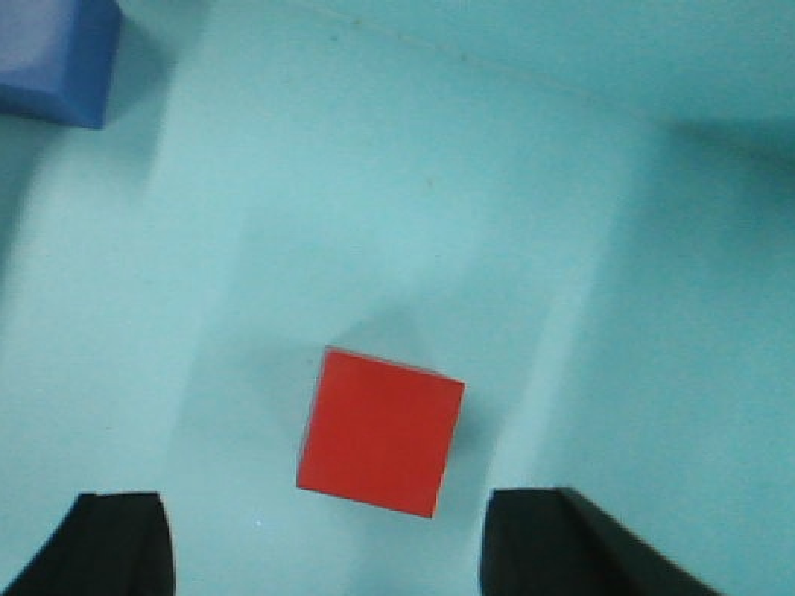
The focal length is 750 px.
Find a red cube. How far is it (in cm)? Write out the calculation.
Position in the image: (379, 432)
Edge pixels: (362, 503), (396, 364)
Span in pixels = √((396 − 362)² + (503 − 364)²) = 143 px
True span ≈ 3.5 cm
Depth = focal length × true span ÷ span in pixels = 750 × 3.5 ÷ 143 = 18.4 cm
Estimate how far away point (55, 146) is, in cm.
22.6
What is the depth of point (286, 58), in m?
0.23
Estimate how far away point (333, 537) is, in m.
0.23
